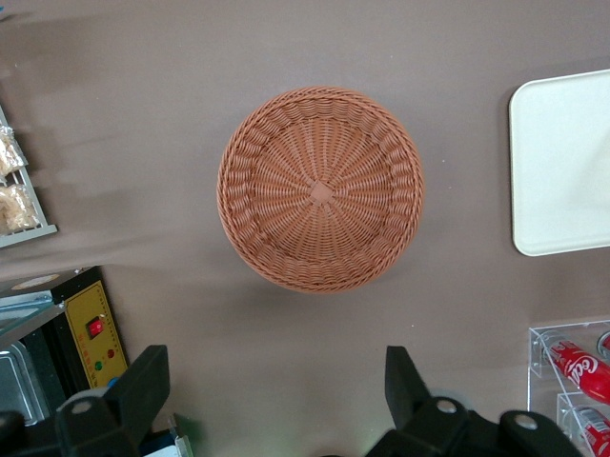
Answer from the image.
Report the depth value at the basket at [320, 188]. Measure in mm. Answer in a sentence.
In this image, the depth of the basket at [320, 188] is roughly 561 millimetres.

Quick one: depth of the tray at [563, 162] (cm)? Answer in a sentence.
The estimated depth of the tray at [563, 162] from the camera is 55.8 centimetres.

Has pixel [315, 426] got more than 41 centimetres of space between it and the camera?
yes

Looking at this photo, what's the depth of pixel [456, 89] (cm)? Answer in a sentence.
The z-distance from the camera to pixel [456, 89] is 54.2 centimetres.

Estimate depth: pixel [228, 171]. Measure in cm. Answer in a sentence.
Measured from the camera, pixel [228, 171] is 52.1 centimetres away.

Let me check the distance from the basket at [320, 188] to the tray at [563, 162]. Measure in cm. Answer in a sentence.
A string stretched from the basket at [320, 188] to the tray at [563, 162] would measure 37.2 centimetres.

